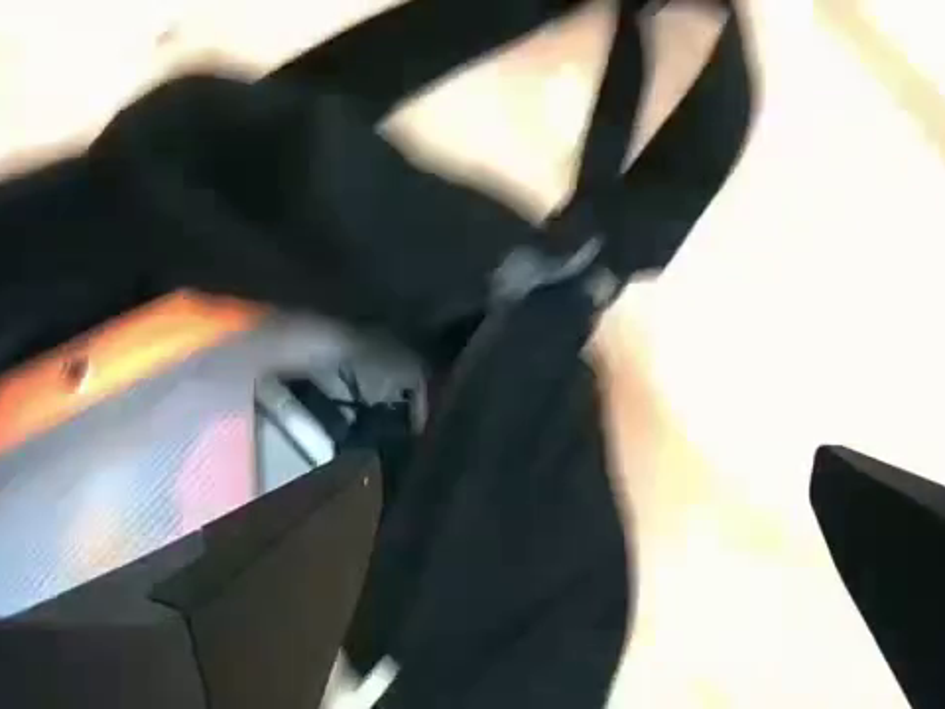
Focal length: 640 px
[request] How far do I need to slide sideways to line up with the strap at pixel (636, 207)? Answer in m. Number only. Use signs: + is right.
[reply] 0.04
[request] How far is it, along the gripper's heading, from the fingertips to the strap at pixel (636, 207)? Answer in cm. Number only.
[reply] 24
